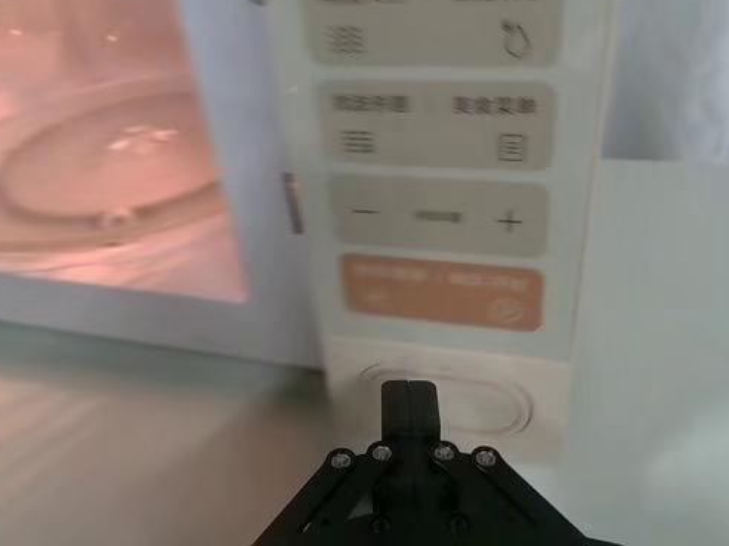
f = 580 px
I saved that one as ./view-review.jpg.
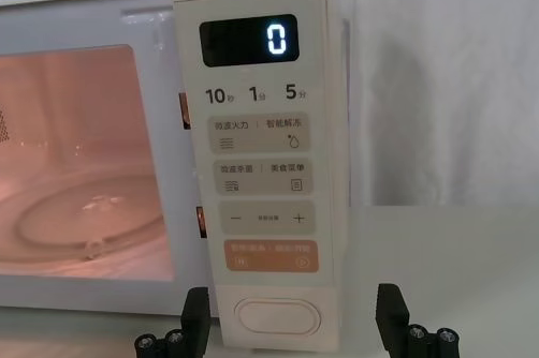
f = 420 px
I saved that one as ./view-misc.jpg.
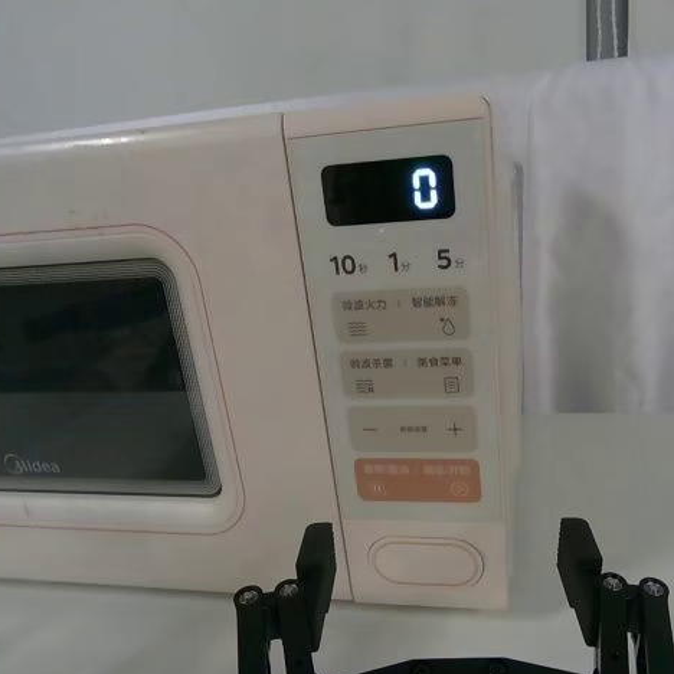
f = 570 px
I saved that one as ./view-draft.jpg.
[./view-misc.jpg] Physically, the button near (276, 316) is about 55 millimetres in length.
